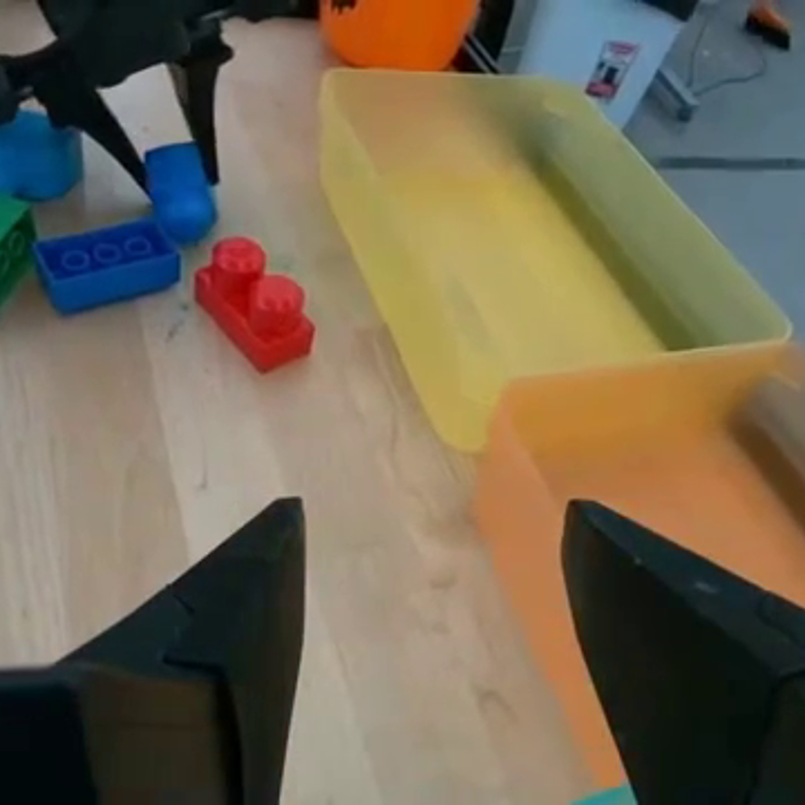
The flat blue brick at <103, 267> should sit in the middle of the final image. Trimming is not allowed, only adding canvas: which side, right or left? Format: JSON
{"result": "left"}
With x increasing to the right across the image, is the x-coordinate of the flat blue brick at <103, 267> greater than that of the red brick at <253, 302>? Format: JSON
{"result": "no"}
